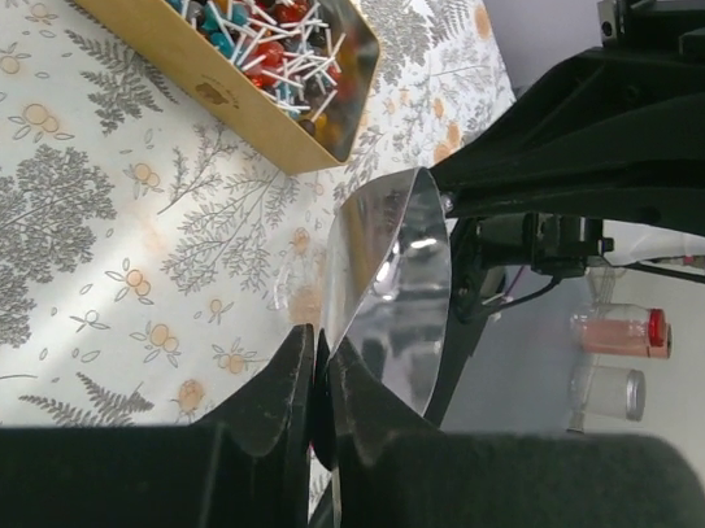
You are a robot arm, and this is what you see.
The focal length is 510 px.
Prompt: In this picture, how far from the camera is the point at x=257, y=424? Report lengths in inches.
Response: 3 inches

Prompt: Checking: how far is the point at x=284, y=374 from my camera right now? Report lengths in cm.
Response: 10 centimetres

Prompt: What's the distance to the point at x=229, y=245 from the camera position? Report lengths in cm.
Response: 33 centimetres

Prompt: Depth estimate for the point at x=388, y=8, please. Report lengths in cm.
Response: 49 centimetres

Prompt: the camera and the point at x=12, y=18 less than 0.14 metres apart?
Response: No

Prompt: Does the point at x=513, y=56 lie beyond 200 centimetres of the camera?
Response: No

